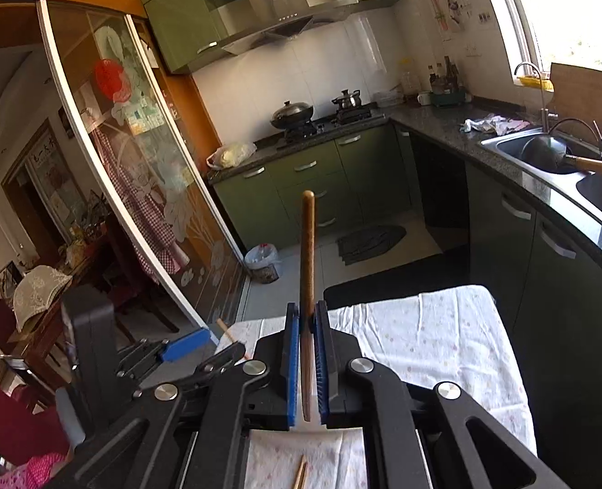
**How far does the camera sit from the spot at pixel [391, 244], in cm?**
186.9

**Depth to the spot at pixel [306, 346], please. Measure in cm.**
11.8

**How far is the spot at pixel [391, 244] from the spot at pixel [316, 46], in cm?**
165.0

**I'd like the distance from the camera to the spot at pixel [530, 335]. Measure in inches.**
25.0

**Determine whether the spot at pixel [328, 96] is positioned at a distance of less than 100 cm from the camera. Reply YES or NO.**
NO

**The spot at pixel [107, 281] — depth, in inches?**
91.4

